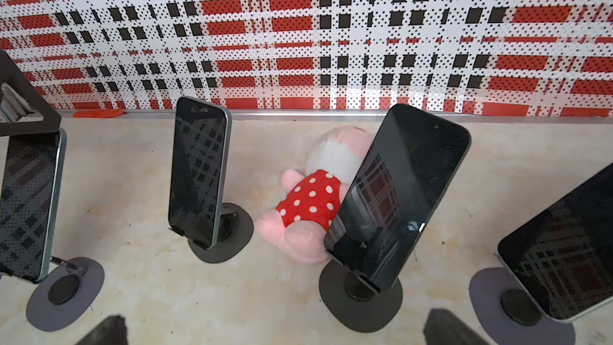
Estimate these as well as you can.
Which is at less depth: the dark phone at pixel x=416, y=153 or the fuzzy pink plush toy at pixel x=293, y=227?
=> the dark phone
For this image, determine the depth of the stand at pixel x=364, y=309. Use millimeters.
=> around 316mm
What's the spatial distance between the dark phone at pixel x=416, y=153 and the stand at pixel x=364, y=309 (millimeters)?
=> around 160mm
What's the real length of the dark phone at pixel x=416, y=153, longest dimension (millimeters)?
=> around 145mm
